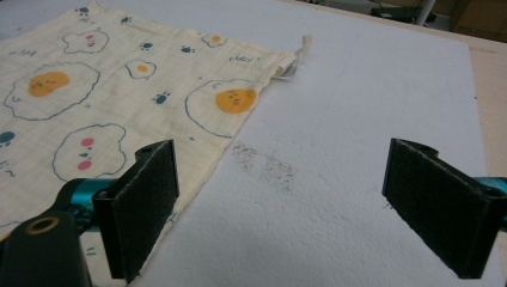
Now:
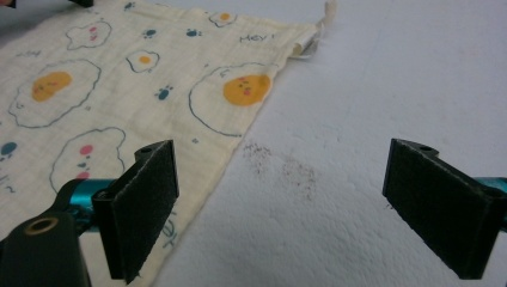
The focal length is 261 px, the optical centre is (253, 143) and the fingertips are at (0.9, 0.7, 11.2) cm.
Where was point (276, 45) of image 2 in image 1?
[261, 66]
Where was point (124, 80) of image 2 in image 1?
[123, 84]
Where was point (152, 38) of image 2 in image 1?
[149, 50]
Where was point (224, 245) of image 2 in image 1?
[216, 224]
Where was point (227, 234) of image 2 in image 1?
[219, 216]
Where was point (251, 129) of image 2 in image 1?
[239, 133]
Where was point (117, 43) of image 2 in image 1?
[115, 52]
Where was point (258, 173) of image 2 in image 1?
[246, 168]
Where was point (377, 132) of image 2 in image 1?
[342, 140]
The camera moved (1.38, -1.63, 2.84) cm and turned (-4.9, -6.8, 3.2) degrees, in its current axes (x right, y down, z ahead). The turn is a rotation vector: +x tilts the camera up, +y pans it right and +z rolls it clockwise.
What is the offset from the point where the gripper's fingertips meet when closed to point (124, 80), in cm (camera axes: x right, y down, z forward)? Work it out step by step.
In image 1: (123, 84)
Lens distortion: small
With the camera's turn undone = (123, 84) rotated by (4.9, 6.8, -3.2) degrees = (154, 70)
Shift in x = 154 - 124 = 30 px
Pixels from centre = 154 - 253 = -99 px
Depth = (focal length · move right - pixels from centre · move ahead) / shift = (261 · 1.38 - (-99) · 2.84) / 30 = (360.18 - (-281.16)) / 30 = 641.34 / 30 = 21.4 cm
Right of the camera = (x - centre x) · depth / focal length = (124 - 253) · 21.4 / 261 = -10.6 cm
Down from the camera = (y - centre y) · depth / focal length = (80 - 143) · 21.4 / 261 = -5.2 cm
Offset = (right, down, depth) - fingertips = (-10.6, -5.2, 21.4) - (0.9, 0.7, 11.2) = (-11.5, -5.9, 10.2) cm
Is that point where the fingertips would close? no
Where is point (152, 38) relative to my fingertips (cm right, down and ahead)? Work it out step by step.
In image 1: (149, 50)
Lens distortion: small
With the camera's turn undone = (149, 50) rotated by (4.9, 6.8, -3.2) degrees = (175, 34)
Shift in x = 175 - 152 = 23 px
Pixels from centre = 175 - 253 = -78 px
Depth = (focal length · move right - pixels from centre · move ahead) / shift = (261 · 1.38 - (-78) · 2.84) / 23 = (360.18 - (-221.52)) / 23 = 581.7 / 23 = 25.3 cm
Right of the camera = (x - centre x) · depth / focal length = (152 - 253) · 25.3 / 261 = -9.8 cm
Down from the camera = (y - centre y) · depth / focal length = (38 - 143) · 25.3 / 261 = -10.2 cm
Offset = (right, down, depth) - fingertips = (-9.8, -10.2, 25.3) - (0.9, 0.7, 11.2) = (-10.7, -10.9, 14.1) cm
Is that point where the fingertips would close? no
